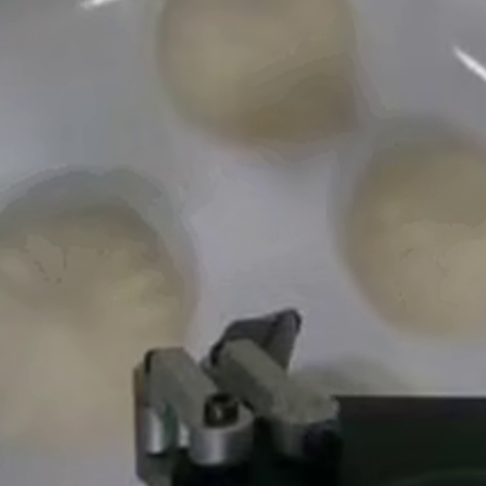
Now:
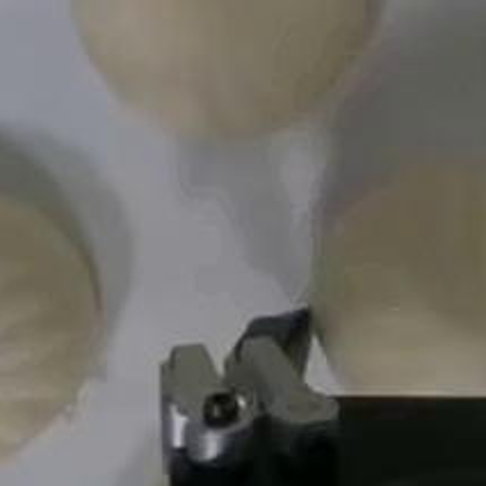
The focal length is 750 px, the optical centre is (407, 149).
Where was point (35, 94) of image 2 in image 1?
[116, 139]
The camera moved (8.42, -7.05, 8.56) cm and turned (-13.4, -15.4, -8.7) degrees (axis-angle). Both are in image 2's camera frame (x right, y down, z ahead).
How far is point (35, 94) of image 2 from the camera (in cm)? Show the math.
Match in image 1: (116, 139)
Lens distortion: small
With the camera's turn undone = (116, 139) rotated by (13.4, 15.4, 8.7) degrees = (342, -63)
Shift in x = 342 - 35 = 307 px
Pixels from centre = 342 - 407 = -65 px
Depth = (focal length * move right - pixels from centre * move ahead) / shift = (750 * 8.42 - (-65) * 8.56) / 307 = (6315 - (-556.4)) / 307 = 6871.4 / 307 = 22.4 cm
